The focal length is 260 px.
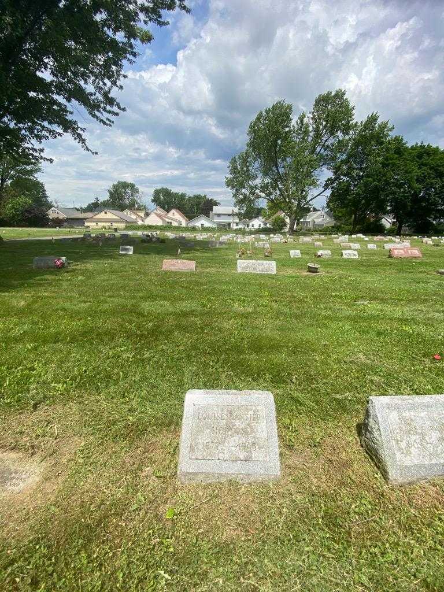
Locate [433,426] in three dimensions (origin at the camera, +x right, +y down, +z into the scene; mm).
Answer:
(2011, 1243, 2492)

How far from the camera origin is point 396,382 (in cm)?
377

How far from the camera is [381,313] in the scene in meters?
6.40

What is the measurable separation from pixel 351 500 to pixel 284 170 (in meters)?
48.0

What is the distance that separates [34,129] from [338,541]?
23.8 metres

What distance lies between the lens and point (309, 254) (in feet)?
58.0

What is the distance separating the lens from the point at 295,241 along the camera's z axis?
29188 millimetres

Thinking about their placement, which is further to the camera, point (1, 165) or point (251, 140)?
point (251, 140)

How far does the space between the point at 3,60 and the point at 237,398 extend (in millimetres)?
19994

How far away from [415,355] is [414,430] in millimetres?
2529

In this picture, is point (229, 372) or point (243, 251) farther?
point (243, 251)

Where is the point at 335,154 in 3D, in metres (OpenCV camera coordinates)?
(18.87, -23.60, 43.84)

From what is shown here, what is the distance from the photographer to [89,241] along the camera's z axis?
2275cm

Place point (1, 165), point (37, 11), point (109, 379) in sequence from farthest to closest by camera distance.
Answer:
point (1, 165) → point (37, 11) → point (109, 379)

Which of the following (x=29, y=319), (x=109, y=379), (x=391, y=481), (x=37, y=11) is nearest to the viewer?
(x=391, y=481)

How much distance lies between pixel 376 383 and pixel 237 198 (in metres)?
49.5

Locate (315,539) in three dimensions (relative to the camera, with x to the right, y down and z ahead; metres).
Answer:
(0.72, 1.85, 2.00)

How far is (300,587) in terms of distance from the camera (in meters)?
1.72

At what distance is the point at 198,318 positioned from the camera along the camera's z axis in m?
5.99

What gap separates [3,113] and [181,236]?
18.0 meters

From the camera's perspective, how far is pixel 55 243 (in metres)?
21.6

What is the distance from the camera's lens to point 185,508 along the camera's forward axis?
220 cm

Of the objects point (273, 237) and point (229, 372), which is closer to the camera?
point (229, 372)
